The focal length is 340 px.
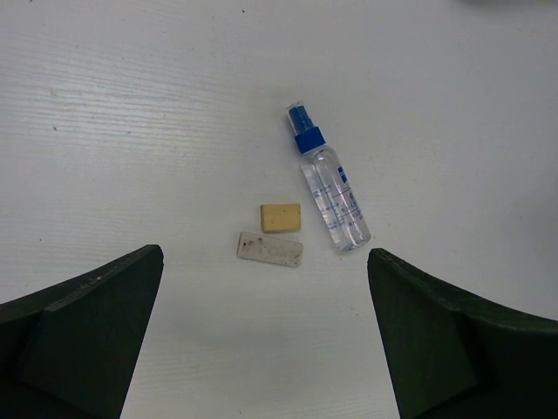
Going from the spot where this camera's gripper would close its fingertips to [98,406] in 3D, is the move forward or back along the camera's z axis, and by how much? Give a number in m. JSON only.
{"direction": "back", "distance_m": 0.051}

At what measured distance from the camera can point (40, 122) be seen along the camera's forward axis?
9.76 inches

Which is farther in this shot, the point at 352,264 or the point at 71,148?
the point at 352,264

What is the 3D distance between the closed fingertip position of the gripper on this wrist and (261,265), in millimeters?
144

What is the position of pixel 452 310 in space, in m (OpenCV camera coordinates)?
(0.042, 0.022, 0.079)

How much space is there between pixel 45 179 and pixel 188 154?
0.105m

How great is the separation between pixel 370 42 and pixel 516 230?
0.253 metres

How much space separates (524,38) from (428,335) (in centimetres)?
42.8

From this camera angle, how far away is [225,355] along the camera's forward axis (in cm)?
28.3

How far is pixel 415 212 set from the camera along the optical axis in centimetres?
33.1

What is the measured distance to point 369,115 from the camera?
0.319 meters

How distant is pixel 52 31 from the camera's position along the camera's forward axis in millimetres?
250

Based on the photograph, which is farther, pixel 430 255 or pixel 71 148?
pixel 430 255

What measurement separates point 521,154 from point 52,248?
18.06 inches

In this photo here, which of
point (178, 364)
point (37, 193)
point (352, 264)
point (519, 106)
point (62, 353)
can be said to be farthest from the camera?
point (519, 106)

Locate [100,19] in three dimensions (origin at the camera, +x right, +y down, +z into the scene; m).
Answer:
(-0.134, -0.150, 0.259)

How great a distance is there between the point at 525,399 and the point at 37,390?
9.7cm

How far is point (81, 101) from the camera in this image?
0.255 metres

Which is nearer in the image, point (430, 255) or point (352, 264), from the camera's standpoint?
point (352, 264)

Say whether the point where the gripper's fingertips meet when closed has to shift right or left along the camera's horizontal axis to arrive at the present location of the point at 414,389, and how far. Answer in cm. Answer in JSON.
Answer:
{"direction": "right", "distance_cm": 4.6}

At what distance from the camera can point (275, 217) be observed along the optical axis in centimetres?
28.4

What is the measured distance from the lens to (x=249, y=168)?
289 mm

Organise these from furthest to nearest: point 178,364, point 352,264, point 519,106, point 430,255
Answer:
point 519,106 → point 430,255 → point 352,264 → point 178,364

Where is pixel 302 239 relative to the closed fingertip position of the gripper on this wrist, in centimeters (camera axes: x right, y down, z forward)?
(3.0, 0.5, 15.1)

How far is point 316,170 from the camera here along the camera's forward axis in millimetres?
288

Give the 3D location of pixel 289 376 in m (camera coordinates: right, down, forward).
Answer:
(0.012, 0.141, 0.297)

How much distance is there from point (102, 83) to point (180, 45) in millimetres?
68
